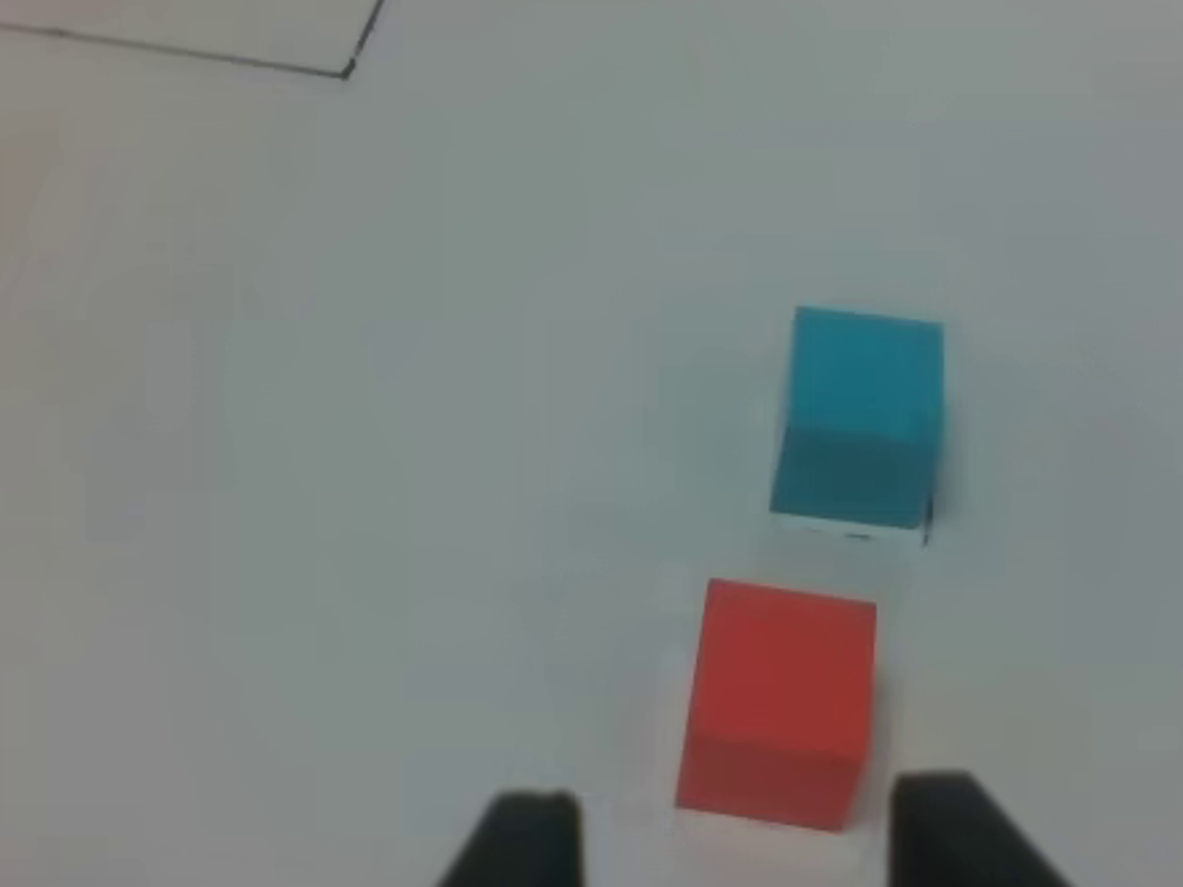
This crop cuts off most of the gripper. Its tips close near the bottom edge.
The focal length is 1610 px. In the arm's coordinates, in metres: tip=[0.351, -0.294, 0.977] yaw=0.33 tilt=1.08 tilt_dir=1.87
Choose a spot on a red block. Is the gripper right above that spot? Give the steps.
Red block: at (778, 729)
Where the gripper would land: below the picture
Gap right in the picture ≈ 0.032 m
Gap up in the picture ≈ 0.120 m
Picture right, in the arm's axes = (cos(yaw), sin(yaw)) = (cos(0.33), sin(0.33)) = (0.946, 0.324)
Picture up, in the arm's axes = (-sin(yaw), cos(yaw)) = (-0.324, 0.946)
Move = gap right × picture right + gap up × picture up = 0.032 × (0.946, 0.324) + 0.120 × (-0.324, 0.946) = (-0.009, 0.124) m
Target = tip + move = (0.351, -0.294) + (-0.009, 0.124) = (0.342, -0.170) m
Distance to move = √((-0.009)² + 0.124²) = 0.124 m
Lined up (within 0.02 m)? 0.124 ≥ 0.02, so no
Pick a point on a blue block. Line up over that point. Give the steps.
Blue block: at (867, 420)
Where the gripper would land: below the picture
Gap right in the picture ≈ 0.059 m
Gap up in the picture ≈ 0.208 m
Picture right, in the arm's axes = (cos(yaw), sin(yaw)) = (cos(0.33), sin(0.33)) = (0.946, 0.324)
Picture up, in the arm's axes = (-sin(yaw), cos(yaw)) = (-0.324, 0.946)
Move = gap right × picture right + gap up × picture up = 0.059 × (0.946, 0.324) + 0.208 × (-0.324, 0.946) = (-0.012, 0.216) m
Target = tip + move = (0.351, -0.294) + (-0.012, 0.216) = (0.339, -0.078) m
Distance to move = √((-0.012)² + 0.216²) = 0.216 m
Lined up to begin with (within 0.02 m)? 0.216 ≥ 0.02, so no
